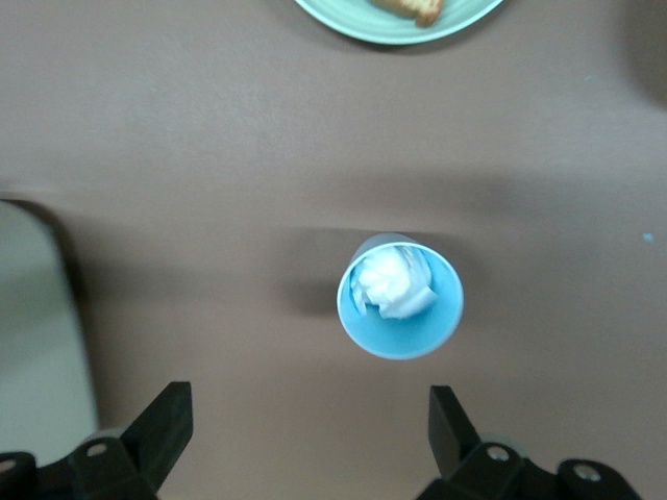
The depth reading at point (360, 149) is thirty-one centimetres.
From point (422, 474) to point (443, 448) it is twenty-nine centimetres.
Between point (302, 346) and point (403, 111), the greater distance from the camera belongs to point (302, 346).
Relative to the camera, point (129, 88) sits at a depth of thirty centimetres.
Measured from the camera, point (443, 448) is thirteen centimetres away.
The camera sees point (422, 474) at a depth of thirty-eight centimetres.
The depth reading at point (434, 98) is thirty centimetres.
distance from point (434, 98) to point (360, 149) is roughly seven centimetres
